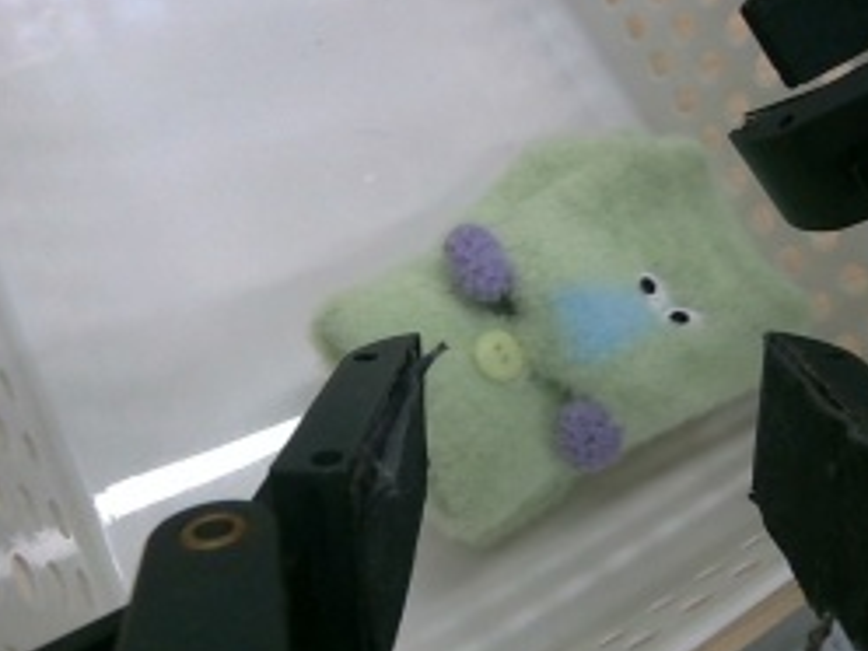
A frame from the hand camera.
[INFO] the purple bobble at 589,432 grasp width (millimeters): 14
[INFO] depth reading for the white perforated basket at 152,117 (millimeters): 209
